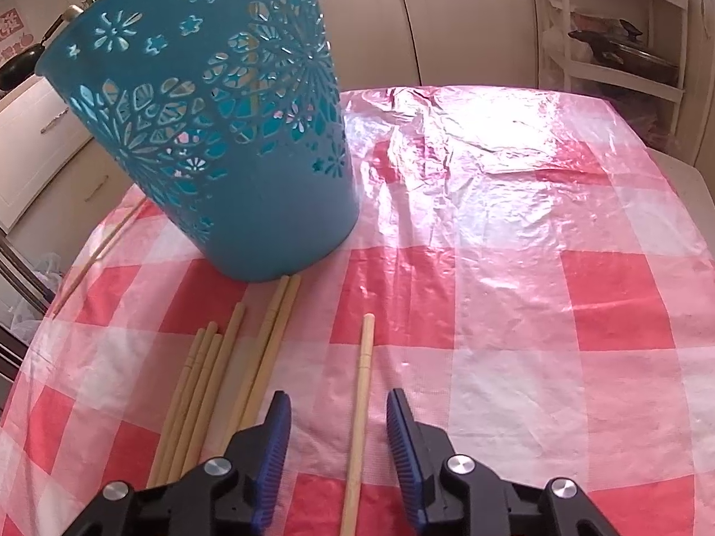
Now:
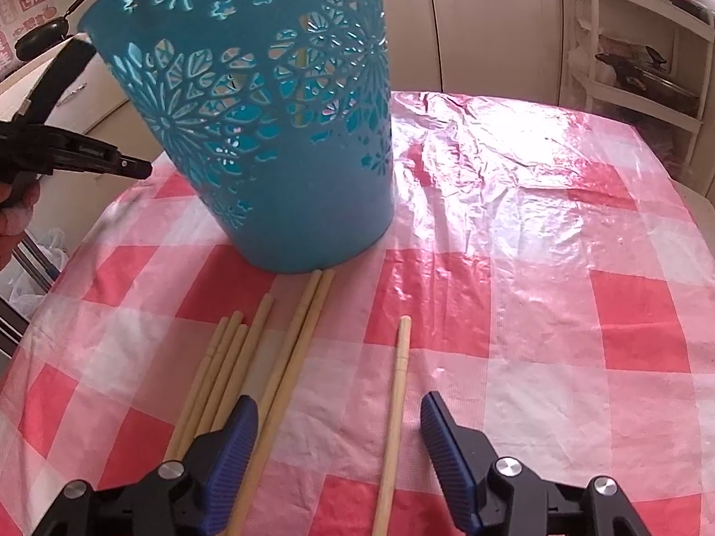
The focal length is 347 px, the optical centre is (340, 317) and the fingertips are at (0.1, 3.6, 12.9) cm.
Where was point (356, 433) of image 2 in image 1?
[324, 430]
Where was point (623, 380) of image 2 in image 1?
[598, 362]
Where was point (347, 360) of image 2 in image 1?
[314, 361]
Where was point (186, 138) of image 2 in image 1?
[144, 165]
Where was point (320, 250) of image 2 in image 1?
[283, 256]
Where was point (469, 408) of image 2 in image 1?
[433, 401]
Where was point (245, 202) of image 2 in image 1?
[207, 218]
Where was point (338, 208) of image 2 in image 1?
[295, 214]
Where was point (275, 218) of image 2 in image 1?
[236, 231]
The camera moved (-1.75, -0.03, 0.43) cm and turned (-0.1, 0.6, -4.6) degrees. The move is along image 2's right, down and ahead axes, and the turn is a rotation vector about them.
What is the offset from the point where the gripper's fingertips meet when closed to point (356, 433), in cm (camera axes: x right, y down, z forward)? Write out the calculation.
Match in image 1: (324, 430)
Lens distortion: small
Corrected for the turn = (324, 430) rotated by (0.1, -0.6, 4.6) degrees = (311, 428)
Disparity in x = 311 - 356 = -45 px
Pixels from centre = 311 - 340 = -29 px
Depth = (focal length · move right - pixels from centre · move ahead) / disparity = (347 · (-1.75) - (-29) · 0.43) / (-45) = (-607.25 - (-12.47)) / (-45) = -594.78 / (-45) = 13.2 cm
Right of the camera ≈ 0.7 cm
Down from the camera ≈ 4.6 cm
From the fingertips = (right, down, depth) - fingertips = (0.7, 4.6, 13.2) - (0.1, 3.6, 12.9) = (0.6, 1.0, 0.3) cm
Between the fingers? yes
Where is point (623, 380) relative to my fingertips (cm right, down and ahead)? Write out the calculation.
Match in image 1: (598, 362)
Lens distortion: too large to triangulate
Depth ≈ 11.0 cm
Right of the camera ≈ 12.2 cm
Down from the camera ≈ 2.7 cm
From the fingertips = (right, down, depth) - fingertips = (12.2, 2.7, 11.0) - (0.1, 3.6, 12.9) = (12.1, -0.9, -1.9) cm
Between the fingers? no
